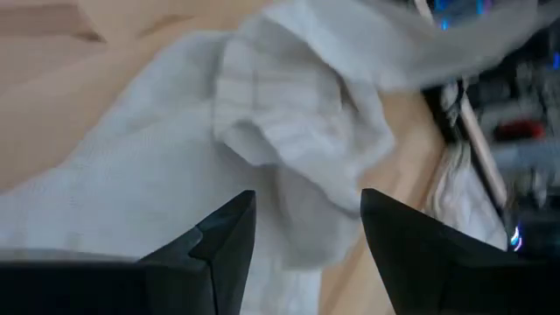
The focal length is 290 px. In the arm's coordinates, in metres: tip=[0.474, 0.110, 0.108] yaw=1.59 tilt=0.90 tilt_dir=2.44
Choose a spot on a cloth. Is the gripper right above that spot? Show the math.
Cloth: pixel (248, 113)
Spot straight below the gripper: (193, 218)
Error right in the image ≈ 0.024 m
Error up in the image ≈ 0.075 m
Image right, in the arm's axes = (cos(yaw), sin(yaw)) = (cos(1.59), sin(1.59)) = (-0.019, 1.000)
Image up, in the arm's axes = (-sin(yaw), cos(yaw)) = (-1.000, -0.019)
Move = error right × image right + error up × image up = 0.024 × (-0.019, 1.000) + 0.075 × (-1.000, -0.019) = (-0.075, 0.023) m
Target = tip + move = (0.474, 0.110) + (-0.075, 0.023) = (0.399, 0.133) m
Distance to move = √((-0.075)² + 0.023²) = 0.078 m
Lined up (within 0.02 m)? 0.078 ≥ 0.02, so no
